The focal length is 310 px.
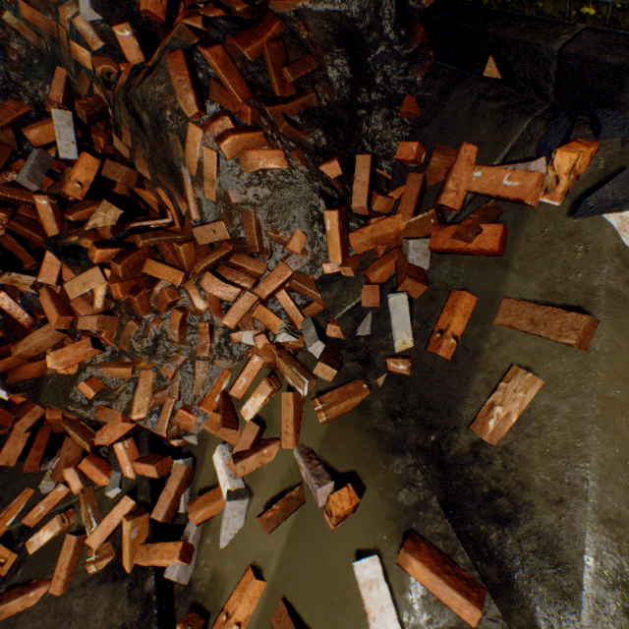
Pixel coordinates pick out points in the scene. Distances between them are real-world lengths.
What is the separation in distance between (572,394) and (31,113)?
3.75 m

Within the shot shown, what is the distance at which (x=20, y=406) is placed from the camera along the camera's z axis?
2.63 meters

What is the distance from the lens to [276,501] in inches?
64.6

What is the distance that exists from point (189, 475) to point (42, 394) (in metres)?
1.21

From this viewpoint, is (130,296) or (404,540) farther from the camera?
(130,296)

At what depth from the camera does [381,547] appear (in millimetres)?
1419

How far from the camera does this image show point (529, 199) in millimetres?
1303

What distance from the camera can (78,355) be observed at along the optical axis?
2.09 metres

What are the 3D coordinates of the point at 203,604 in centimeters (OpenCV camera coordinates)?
(-60, 159, 172)

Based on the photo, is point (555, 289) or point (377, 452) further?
point (377, 452)

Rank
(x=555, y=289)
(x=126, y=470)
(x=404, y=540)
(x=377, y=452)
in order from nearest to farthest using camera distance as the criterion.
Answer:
(x=555, y=289) → (x=404, y=540) → (x=377, y=452) → (x=126, y=470)

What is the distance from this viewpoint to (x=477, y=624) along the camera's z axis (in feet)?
3.85

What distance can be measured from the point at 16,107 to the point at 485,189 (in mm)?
3234

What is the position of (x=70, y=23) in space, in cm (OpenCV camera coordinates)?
(-155, -185, 200)

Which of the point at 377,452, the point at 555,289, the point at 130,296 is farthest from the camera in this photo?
the point at 130,296

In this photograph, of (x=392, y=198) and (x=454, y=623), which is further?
(x=392, y=198)

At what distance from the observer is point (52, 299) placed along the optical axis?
2.11 m

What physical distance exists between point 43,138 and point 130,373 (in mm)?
1865

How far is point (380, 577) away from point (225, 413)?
1240 mm

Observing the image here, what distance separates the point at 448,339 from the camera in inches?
56.8

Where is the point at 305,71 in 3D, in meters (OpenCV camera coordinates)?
(-0.05, -1.39, 1.79)

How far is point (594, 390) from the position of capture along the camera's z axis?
3.67ft

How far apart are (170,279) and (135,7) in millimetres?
1845
